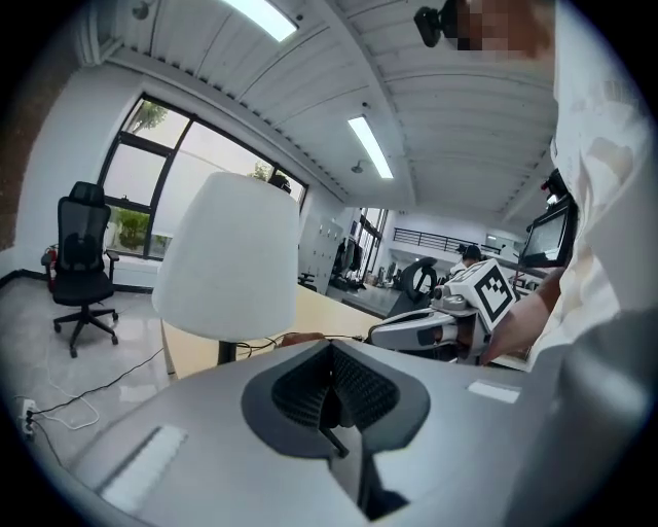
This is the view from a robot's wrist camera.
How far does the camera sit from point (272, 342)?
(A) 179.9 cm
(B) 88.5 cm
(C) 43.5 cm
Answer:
C
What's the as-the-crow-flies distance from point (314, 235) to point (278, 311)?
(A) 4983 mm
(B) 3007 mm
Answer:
B
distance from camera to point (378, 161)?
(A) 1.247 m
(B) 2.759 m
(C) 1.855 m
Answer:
C
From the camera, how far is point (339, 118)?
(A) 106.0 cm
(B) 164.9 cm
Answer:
B
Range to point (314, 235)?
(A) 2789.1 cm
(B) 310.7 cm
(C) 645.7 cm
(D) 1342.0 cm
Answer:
B
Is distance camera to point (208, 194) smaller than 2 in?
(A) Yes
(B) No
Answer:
B
